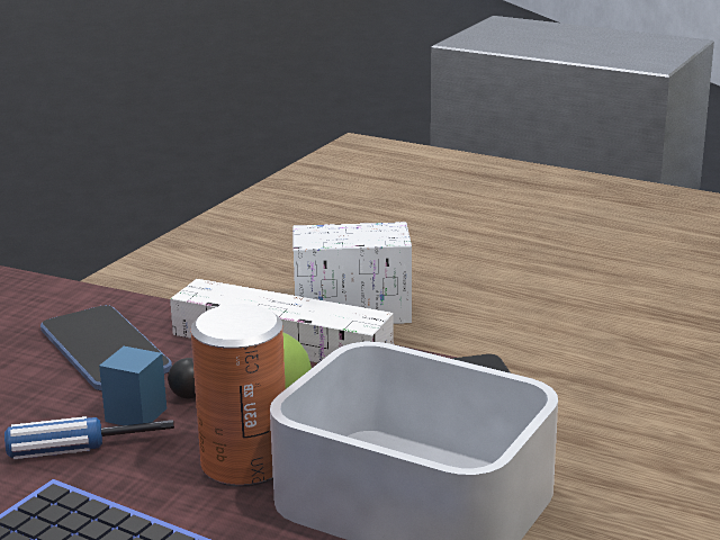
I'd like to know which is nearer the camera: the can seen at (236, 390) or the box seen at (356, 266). can
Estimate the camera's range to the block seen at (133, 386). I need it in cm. 103.2
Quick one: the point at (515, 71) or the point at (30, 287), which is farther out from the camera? point at (515, 71)
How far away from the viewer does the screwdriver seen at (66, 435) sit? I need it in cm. 100.2
